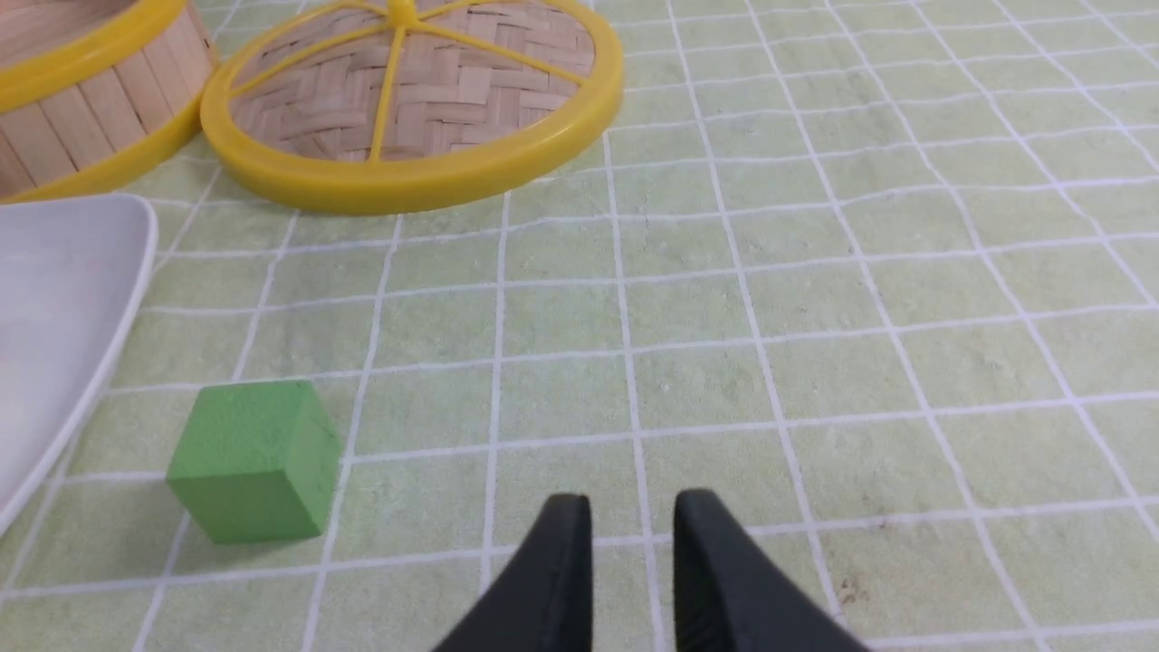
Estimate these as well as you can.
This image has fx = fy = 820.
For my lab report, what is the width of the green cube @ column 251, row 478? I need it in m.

Something like 0.05 meters.

